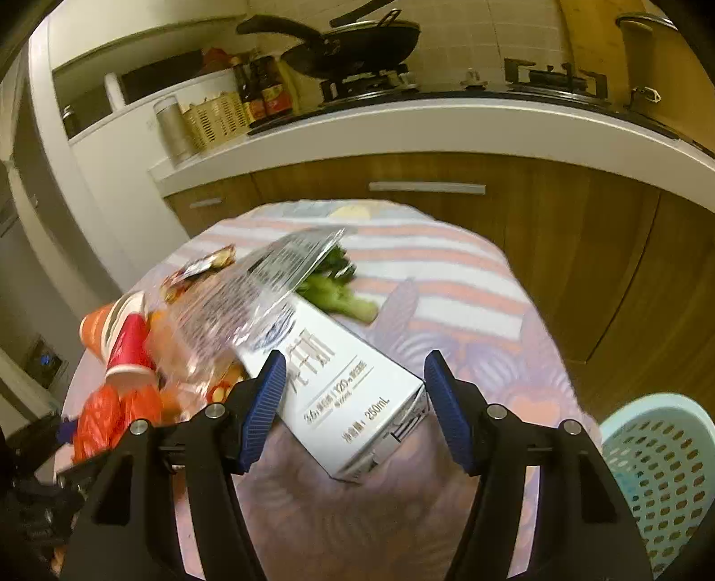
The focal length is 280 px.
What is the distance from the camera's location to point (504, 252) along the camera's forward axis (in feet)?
1.05

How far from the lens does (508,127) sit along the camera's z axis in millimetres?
205

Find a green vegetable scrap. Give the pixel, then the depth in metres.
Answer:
[340,295], 0.198 metres

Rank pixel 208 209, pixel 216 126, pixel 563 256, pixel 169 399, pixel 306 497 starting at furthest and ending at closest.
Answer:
1. pixel 216 126
2. pixel 208 209
3. pixel 563 256
4. pixel 169 399
5. pixel 306 497

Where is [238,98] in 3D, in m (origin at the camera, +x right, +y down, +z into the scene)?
(-0.363, -0.586, 0.637)

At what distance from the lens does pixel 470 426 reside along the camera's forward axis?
0.07 m

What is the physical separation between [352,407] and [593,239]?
1.080ft

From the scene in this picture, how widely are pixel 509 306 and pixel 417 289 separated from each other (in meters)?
0.07

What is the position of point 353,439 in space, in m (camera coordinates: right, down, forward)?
(-0.001, 0.058, 0.097)

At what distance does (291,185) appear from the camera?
0.40m

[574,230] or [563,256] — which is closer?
[574,230]

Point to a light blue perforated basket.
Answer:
(664,475)

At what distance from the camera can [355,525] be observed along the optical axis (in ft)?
0.33

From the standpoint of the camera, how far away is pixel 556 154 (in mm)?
196

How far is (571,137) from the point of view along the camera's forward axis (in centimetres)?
17.4

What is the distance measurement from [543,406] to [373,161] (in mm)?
307

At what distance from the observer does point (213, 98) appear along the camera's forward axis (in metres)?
0.57

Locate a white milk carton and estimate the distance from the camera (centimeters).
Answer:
[340, 394], 11.3 centimeters

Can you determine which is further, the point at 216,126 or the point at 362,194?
the point at 216,126

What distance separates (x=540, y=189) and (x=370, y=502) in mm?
316
